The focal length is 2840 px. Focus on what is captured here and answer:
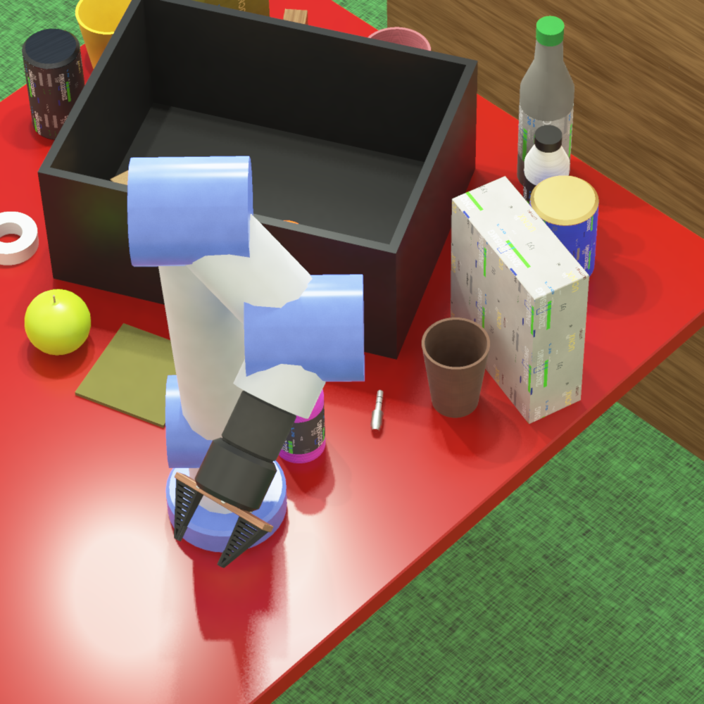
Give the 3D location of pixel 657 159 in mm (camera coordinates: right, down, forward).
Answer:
(392, -247, 3642)

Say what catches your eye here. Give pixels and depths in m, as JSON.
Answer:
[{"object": "cup", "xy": [455, 365], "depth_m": 3.026}, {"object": "plug", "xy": [377, 415], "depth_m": 3.003}]

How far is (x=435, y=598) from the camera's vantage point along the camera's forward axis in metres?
3.835

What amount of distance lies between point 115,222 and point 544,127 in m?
0.478

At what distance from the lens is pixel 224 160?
2.438 m

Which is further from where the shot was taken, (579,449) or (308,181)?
(579,449)

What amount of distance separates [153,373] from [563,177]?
19.41 inches

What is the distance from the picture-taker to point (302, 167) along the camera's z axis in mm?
3255

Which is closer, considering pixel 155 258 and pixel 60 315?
pixel 155 258

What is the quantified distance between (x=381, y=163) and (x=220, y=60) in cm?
21.8

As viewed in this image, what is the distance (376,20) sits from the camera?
457.3 centimetres

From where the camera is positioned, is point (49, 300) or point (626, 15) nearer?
point (49, 300)

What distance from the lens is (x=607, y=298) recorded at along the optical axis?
10.236 ft

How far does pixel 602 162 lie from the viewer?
3.735 metres

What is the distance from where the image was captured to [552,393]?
117.73 inches

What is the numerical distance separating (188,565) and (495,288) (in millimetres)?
426

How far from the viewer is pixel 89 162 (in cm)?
315.3

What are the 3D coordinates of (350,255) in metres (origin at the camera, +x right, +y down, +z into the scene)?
(-0.001, -0.101, 2.964)
